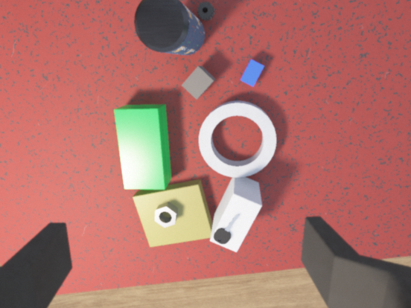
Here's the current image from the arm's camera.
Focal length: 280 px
(1) What's the depth of the block near (198,82) in this frame?
Solution: 374 mm
(2) Give me the depth of the can near (168,25).
Solution: 264 mm
(3) Which sits further from the lens, the key near (225,232) or the surface at (2,143)?
Solution: The surface at (2,143)
(4) How far apart, point to point, are the can near (168,25) and the gear near (203,8)?
Solution: 126 mm
(5) Can you tell me which is farther away, the surface at (203,193) or the box near (236,203)?
Solution: The surface at (203,193)
(6) If I'm looking through this camera, how far away is the gear near (203,8)?
Solution: 365 mm
(7) Is the surface at (272,233) less than 210 mm away from where the picture was taken? Return a boolean.
Solution: False
